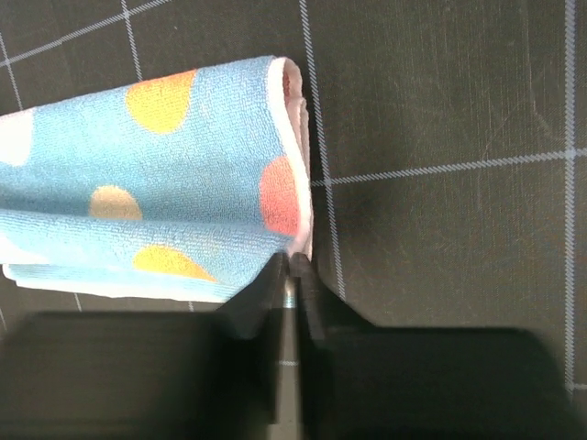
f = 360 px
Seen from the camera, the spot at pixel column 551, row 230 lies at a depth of 15.4 cm.
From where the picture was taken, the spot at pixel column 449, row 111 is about 15.7 cm away.
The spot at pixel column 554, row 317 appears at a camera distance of 16.2 cm.
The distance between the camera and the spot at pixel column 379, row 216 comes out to 17.9 cm.
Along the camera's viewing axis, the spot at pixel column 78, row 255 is 19.2 cm out.
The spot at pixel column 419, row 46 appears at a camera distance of 15.5 cm.
